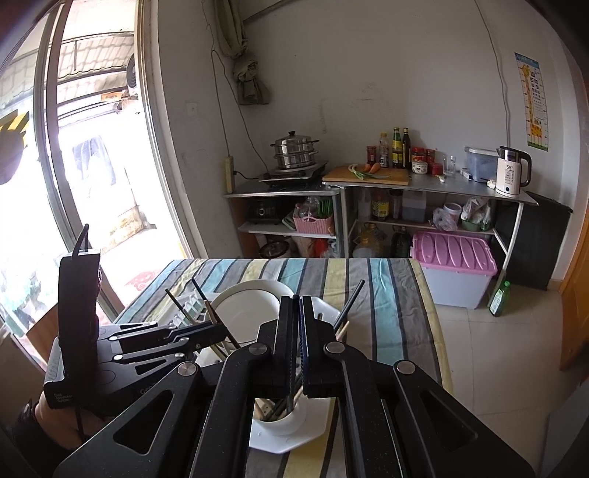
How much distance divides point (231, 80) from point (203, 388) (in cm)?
171.3

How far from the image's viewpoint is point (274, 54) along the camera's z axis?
1180 millimetres

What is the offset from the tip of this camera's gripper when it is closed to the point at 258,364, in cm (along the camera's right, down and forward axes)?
(-1.3, 0.6, -5.6)

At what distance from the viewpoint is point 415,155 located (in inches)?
45.02

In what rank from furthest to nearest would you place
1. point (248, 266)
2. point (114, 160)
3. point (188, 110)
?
1. point (114, 160)
2. point (188, 110)
3. point (248, 266)

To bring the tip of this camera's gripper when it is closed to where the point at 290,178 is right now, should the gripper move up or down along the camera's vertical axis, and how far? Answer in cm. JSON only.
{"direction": "up", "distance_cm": 40.6}

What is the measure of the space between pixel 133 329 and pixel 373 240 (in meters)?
1.445

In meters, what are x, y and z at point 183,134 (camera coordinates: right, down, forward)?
(-0.601, -0.620, 1.030)

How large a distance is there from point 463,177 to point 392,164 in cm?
46.3

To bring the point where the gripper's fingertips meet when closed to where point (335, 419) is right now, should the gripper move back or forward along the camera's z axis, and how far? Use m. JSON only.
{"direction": "forward", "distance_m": 0.105}

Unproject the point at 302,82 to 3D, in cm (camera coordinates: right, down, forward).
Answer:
(6.8, -112.5, 125.5)

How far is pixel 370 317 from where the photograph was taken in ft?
1.260

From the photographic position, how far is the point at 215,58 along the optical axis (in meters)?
1.034

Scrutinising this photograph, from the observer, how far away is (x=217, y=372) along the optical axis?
0.227ft

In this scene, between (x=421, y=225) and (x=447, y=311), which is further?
(x=421, y=225)

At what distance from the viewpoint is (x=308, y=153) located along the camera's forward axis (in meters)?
1.247

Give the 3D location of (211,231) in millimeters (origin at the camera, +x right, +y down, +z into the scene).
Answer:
(-502, -97, 1345)

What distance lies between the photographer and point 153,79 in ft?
2.643

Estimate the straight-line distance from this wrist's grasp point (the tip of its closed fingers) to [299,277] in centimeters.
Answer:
38.8

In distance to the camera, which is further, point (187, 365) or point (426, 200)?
point (426, 200)

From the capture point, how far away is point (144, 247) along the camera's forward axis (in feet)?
8.687

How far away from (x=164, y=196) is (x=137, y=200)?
2668 mm

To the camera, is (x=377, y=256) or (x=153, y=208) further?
(x=153, y=208)

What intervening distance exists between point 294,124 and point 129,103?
236.3 cm

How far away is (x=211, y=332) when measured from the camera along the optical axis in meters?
0.187

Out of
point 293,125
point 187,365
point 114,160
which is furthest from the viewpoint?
point 114,160

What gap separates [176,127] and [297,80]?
87.2 centimetres
